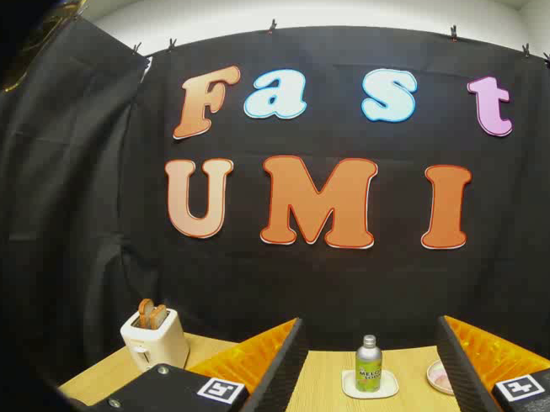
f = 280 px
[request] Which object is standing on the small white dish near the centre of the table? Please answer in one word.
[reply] Bottle
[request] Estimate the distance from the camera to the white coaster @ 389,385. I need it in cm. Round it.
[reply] Roughly 48 cm.
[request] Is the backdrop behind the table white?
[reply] No, the backdrop is black.
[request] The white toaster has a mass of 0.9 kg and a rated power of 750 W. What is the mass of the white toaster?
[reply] The mass of the white toaster is 0.9 kg.
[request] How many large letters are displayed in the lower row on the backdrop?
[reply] There are three large letters in the lower row.
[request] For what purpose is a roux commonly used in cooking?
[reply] A roux is commonly used to thicken sauces, soups and stews.
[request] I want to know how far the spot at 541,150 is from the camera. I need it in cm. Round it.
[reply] Roughly 59 cm.
